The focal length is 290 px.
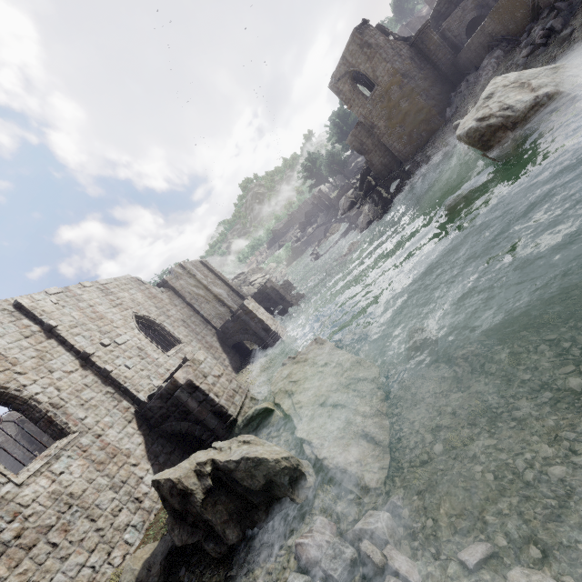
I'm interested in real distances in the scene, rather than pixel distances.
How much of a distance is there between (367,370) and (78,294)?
1447cm

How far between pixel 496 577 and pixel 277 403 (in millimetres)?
7805

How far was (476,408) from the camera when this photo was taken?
18.9 feet

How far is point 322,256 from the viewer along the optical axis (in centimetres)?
3850

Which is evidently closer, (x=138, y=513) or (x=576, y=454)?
(x=576, y=454)

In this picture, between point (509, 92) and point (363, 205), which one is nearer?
point (509, 92)

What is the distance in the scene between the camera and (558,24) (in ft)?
52.1

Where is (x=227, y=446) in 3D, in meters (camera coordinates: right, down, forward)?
(-1.66, 4.09, 7.63)

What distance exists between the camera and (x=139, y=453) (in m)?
10.8

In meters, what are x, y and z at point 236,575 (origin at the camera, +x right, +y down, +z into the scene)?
(-1.12, 5.87, 6.01)

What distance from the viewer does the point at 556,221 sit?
29.5ft

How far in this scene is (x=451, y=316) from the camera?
357 inches

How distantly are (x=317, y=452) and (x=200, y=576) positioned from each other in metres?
3.63

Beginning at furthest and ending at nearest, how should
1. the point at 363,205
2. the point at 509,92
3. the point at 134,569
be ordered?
1. the point at 363,205
2. the point at 509,92
3. the point at 134,569

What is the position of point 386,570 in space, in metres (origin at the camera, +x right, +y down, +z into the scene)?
(1.44, 4.19, 4.36)

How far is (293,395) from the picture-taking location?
10469 millimetres

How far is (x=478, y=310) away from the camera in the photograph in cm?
838

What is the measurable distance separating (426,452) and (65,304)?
15.6 m

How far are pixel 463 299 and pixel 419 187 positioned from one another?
18.3 m

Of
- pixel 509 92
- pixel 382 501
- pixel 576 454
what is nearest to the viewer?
pixel 576 454

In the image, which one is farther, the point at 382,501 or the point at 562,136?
the point at 562,136

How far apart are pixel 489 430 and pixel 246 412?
9138 mm

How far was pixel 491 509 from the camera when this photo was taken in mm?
4320
